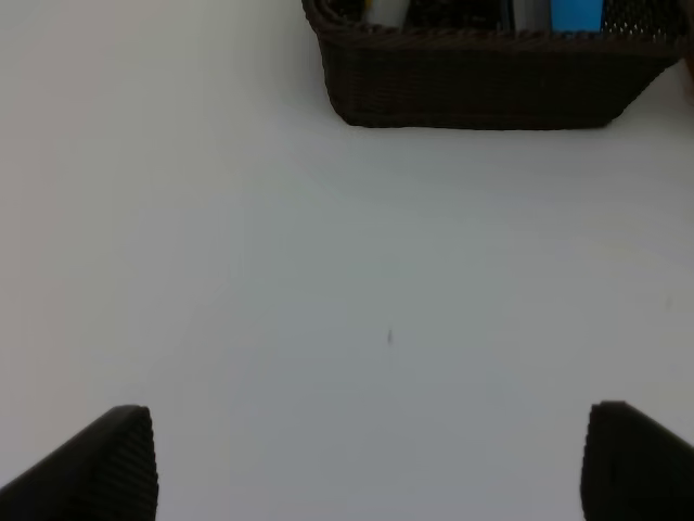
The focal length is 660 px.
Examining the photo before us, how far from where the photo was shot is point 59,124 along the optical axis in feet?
1.619

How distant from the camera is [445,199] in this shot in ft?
1.628

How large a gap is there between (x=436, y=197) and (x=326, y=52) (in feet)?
0.432

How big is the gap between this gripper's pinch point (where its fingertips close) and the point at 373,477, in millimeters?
247

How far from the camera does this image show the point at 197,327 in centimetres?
40.0

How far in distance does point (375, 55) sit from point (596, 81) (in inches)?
6.59

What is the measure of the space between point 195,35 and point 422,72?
0.758 ft

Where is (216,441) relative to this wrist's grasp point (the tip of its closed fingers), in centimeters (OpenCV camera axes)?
(-7.7, 6.5, 23.4)

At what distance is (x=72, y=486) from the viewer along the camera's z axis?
9.1 centimetres

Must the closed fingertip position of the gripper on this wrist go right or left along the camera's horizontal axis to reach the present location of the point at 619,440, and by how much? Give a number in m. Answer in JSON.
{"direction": "right", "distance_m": 0.040}

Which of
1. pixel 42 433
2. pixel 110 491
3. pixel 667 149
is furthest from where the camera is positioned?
pixel 667 149

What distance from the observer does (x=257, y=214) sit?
463 millimetres

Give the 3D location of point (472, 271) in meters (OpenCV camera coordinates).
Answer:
(0.083, 0.005, 0.456)

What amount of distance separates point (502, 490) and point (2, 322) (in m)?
0.299

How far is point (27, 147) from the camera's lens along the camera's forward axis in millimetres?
475

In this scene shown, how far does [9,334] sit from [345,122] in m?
0.292

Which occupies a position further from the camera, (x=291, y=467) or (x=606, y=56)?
(x=606, y=56)

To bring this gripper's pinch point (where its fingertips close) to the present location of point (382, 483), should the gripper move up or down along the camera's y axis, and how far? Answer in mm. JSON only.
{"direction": "down", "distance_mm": 87}

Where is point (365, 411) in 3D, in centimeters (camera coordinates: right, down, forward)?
(0.8, 8.5, 37.9)

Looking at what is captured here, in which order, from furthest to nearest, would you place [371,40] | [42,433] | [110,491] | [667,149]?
[667,149]
[371,40]
[42,433]
[110,491]

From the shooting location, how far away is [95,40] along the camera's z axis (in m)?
0.561

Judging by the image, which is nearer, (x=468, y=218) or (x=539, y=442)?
(x=539, y=442)

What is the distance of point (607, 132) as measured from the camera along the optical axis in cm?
57.0

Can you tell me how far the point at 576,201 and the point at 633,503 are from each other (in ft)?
1.439

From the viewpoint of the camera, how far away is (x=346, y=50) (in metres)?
0.439

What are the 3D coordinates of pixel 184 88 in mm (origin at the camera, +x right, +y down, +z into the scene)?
(-136, -143, 537)
